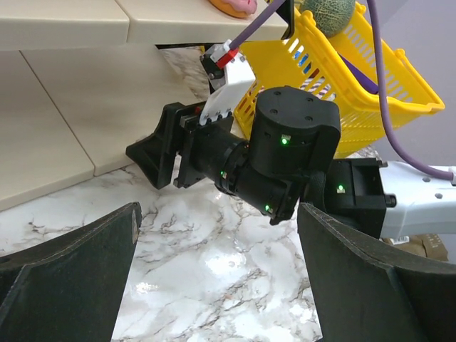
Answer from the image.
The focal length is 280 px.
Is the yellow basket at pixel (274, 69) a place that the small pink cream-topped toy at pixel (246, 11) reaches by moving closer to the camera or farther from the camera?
Farther.
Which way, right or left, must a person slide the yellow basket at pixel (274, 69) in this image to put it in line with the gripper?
Left.
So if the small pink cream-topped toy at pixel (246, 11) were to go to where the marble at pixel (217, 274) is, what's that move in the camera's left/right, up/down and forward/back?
Left 1.3 inches, down 11.6 inches, forward 4.9 inches.
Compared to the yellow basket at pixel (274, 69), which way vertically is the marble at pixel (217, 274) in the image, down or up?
Down.
